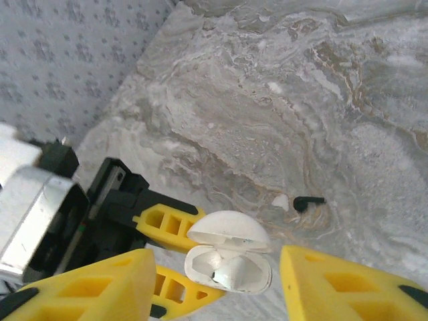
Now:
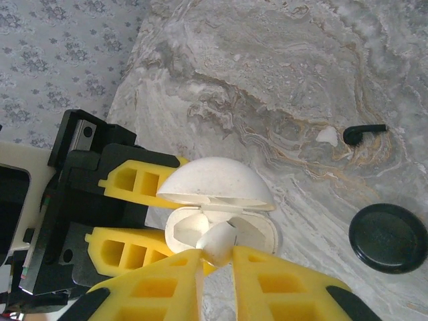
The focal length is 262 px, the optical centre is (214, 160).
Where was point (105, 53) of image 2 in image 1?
[84, 97]
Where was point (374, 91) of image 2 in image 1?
[316, 171]
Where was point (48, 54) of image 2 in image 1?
[27, 88]
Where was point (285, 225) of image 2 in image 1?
hidden
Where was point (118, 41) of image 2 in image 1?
[99, 89]
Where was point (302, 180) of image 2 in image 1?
hidden
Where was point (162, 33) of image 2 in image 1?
[144, 91]
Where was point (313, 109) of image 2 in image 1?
[271, 178]
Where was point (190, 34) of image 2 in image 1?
[171, 98]
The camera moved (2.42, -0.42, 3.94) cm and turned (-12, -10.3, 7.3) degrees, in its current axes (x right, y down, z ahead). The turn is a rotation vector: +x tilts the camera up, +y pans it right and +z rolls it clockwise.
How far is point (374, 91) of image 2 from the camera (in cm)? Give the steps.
Match in image 1: (316, 171)
Lens distortion: small
Without the rotation = (316, 171) rotated by (12, 10.3, -7.3) degrees = (375, 96)
Shift in y = 96 − 91 = 5 px, too small to triangulate
Depth ≈ 22.7 cm
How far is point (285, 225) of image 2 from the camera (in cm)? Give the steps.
Match in image 1: hidden, so can't triangulate
Depth ≈ 25.6 cm
